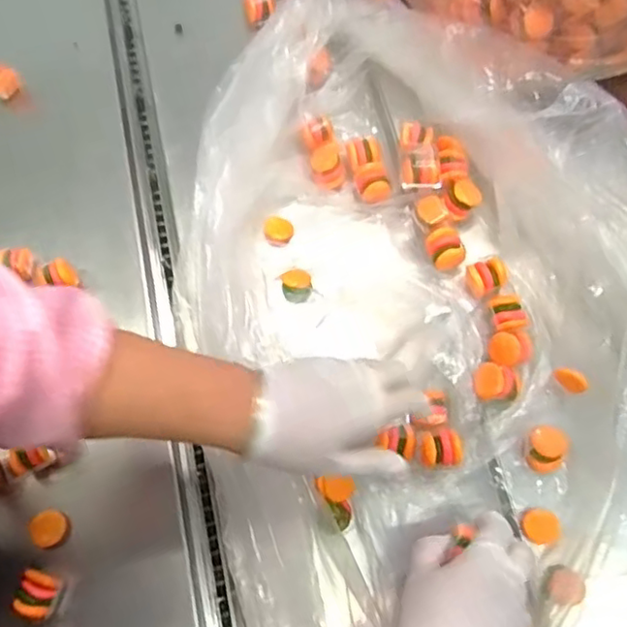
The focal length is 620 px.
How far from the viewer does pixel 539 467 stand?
508 mm

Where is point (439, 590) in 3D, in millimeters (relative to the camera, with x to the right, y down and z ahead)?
(81, 179, 401)

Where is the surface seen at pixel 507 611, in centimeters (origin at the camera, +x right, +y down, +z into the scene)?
(12.5, 19.2, 40.0)

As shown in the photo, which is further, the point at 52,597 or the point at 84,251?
the point at 84,251

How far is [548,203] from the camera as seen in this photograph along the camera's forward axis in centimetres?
52.2

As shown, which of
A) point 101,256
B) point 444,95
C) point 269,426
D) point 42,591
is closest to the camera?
point 269,426

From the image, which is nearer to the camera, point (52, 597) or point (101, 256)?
point (52, 597)

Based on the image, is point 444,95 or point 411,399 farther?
point 444,95

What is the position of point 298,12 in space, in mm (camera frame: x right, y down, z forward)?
(-14, -299, 623)

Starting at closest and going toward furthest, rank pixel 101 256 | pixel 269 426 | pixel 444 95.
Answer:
pixel 269 426
pixel 444 95
pixel 101 256

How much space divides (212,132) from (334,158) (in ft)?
0.392

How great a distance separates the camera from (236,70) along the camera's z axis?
1.957 feet

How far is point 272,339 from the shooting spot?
519 mm

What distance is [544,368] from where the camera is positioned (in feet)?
1.725

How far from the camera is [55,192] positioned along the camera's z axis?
639 millimetres

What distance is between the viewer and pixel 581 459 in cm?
50.8

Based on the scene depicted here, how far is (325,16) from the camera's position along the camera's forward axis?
61.9 centimetres

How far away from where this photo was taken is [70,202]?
24.94 inches

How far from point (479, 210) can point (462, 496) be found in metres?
0.258

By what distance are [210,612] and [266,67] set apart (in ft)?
1.623

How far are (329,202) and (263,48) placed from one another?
15.8cm

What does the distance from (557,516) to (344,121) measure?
42.3cm

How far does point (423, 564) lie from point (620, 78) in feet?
1.690
